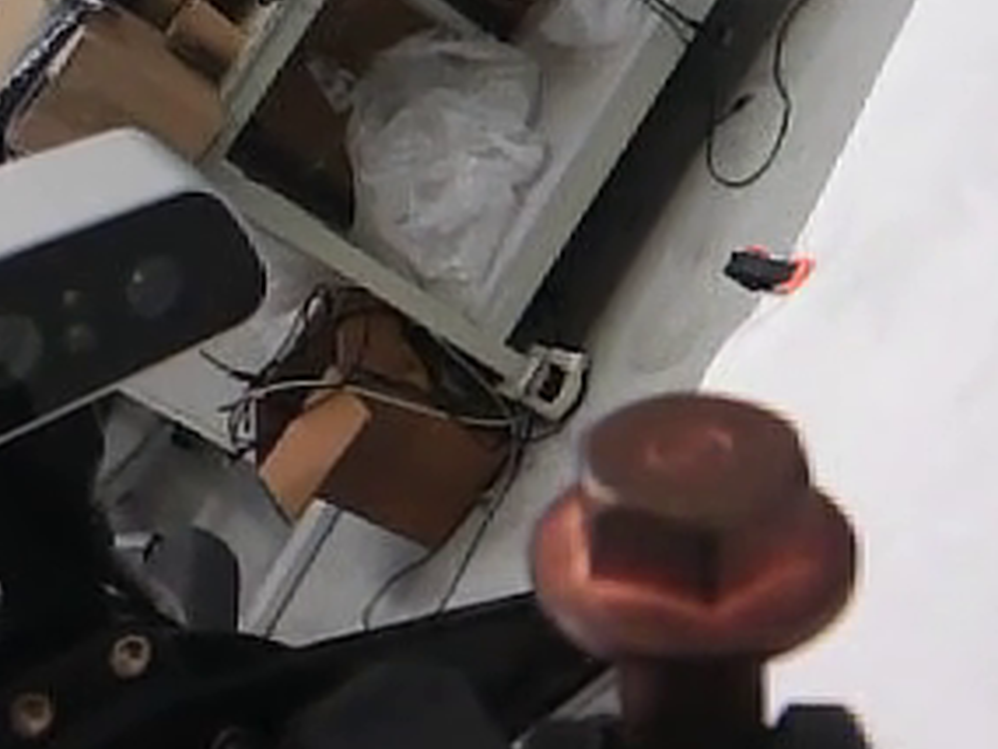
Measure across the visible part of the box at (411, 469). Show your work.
Actual span ≈ 29.3 cm
Endpoints: (315, 392), (465, 512)
Span in pixels = sqrt((465 - 315)^2 + (512 - 392)^2) = 192 px
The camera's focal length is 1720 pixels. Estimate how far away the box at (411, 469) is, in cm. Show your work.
Distance from the camera = focal length * actual span / span in pixels = 1720 * 29.3 / 192 = 262.5 cm
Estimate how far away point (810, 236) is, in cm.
76.4
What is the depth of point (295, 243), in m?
2.38
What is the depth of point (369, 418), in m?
2.51
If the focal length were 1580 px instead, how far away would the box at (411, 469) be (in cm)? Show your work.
Distance from the camera = focal length * actual span / span in pixels = 1580 * 29.3 / 192 = 241.1 cm
